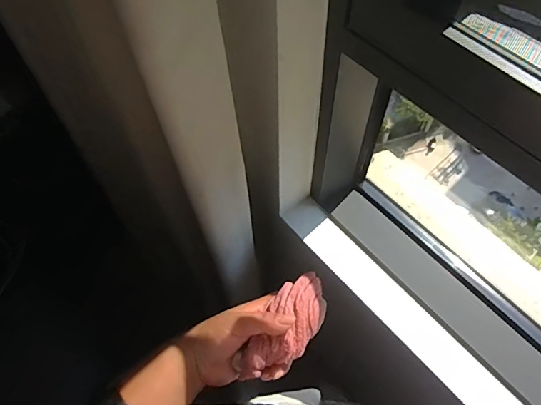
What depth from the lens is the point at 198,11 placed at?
0.372 m

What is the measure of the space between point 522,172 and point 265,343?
0.315 meters

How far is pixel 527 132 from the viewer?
773 mm

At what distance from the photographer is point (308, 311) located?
39.9 cm

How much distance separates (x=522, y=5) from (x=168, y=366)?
0.482m

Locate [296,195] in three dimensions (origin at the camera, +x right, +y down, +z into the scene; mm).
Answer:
(49, -13, 800)

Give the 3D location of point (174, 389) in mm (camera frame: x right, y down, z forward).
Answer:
(-88, 172, 391)

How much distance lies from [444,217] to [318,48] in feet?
1.572

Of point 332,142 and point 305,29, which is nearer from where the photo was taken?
point 305,29

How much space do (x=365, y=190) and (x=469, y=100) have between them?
0.266 metres

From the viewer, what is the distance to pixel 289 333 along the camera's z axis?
38.7 cm

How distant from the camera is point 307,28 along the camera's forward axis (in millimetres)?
485

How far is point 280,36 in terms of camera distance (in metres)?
0.470

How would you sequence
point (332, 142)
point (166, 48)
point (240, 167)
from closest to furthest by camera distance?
1. point (166, 48)
2. point (240, 167)
3. point (332, 142)

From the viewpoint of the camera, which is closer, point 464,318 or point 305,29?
point 305,29

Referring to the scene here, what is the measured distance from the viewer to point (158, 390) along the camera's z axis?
0.389 meters

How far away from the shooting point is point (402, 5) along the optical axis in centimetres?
42.1

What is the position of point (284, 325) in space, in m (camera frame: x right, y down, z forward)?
(0.012, 0.110, 0.380)

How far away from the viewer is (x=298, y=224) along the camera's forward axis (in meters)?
0.794

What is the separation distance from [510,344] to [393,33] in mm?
555

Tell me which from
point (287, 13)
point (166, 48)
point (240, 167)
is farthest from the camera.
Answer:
point (240, 167)

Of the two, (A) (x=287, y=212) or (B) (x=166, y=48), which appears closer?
(B) (x=166, y=48)

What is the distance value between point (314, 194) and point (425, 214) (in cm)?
22.6
